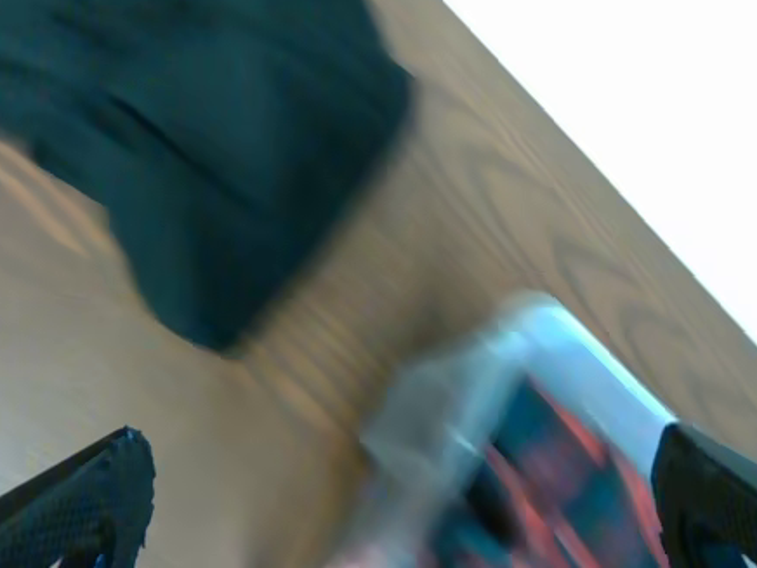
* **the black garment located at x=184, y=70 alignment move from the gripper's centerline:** left 111 millimetres, up 29 millimetres
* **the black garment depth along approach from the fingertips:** 243 millimetres
